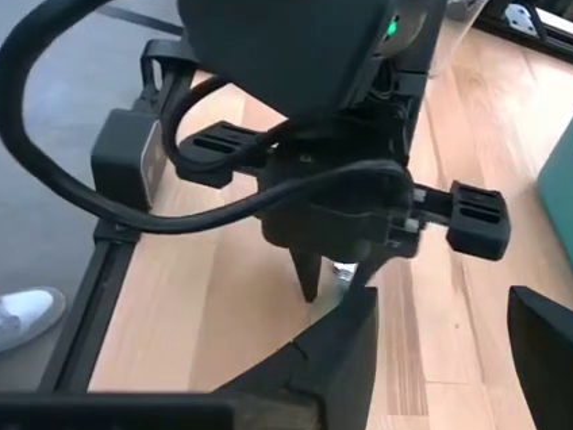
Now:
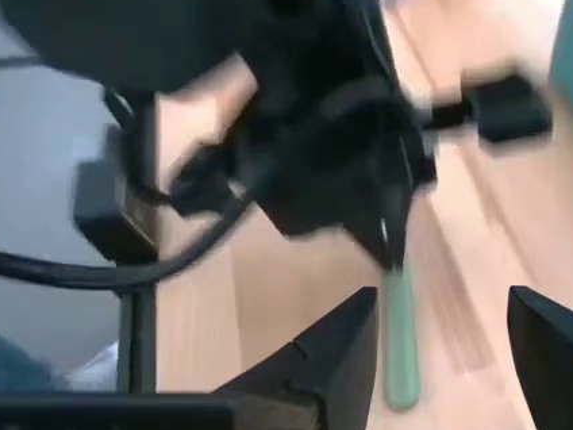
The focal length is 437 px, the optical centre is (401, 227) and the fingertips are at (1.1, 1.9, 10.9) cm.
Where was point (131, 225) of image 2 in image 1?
[142, 177]
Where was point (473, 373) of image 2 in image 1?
[408, 420]
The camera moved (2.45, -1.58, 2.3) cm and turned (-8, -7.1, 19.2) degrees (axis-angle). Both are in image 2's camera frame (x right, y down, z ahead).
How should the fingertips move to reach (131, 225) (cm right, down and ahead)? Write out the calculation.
Match in image 1: (142, 177)
Lens distortion: small
Corrected for the turn = (142, 177) rotated by (8, 7.1, -19.2) degrees = (196, 196)
Parallax in x = 196 − 131 = 65 px
Pixels from centre = 196 − 401 = -205 px
Depth = (focal length × move right − pixels from centre × move ahead) / parallax = (437 × 2.45 − (-205) × 2.3) / 65 = (1070.65 − (-471.5)) / 65 = 1542.15 / 65 = 23.7 cm
Right of the camera ≈ -14.8 cm
Down from the camera ≈ -0.1 cm
Offset = (right, down, depth) − fingertips = (-14.8, -0.1, 23.7) − (1.1, 1.9, 10.9) = (-15.9, -2.0, 12.8) cm
If I closed now, would that point be between the fingertips? no
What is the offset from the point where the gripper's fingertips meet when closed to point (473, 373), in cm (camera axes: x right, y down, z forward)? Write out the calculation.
Match in image 1: (408, 420)
Lens distortion: small
Corrected for the turn = (408, 420) rotated by (8, 7.1, -19.2) degrees = (512, 333)
Parallax in y = 333 − 373 = -40 px
Pixels from centre = 333 − 227 = 106 px
Depth = (focal length × move down − pixels from centre × move ahead) / parallax = (437 × (-1.58) − 106 × 2.3) / (-40) = (-690.46 − 243.8) / (-40) = -934.26 / (-40) = 23.4 cm
Right of the camera = (x − centre x) × depth / focal length = (473 − 401) × 23.4 / 437 = 3.9 cm
Down from the camera = (y − centre y) × depth / focal length = (373 − 227) × 23.4 / 437 = 7.8 cm
Offset = (right, down, depth) − fingertips = (3.9, 7.8, 23.4) − (1.1, 1.9, 10.9) = (2.8, 5.9, 12.5) cm
If I closed now, would that point be between the fingertips? no
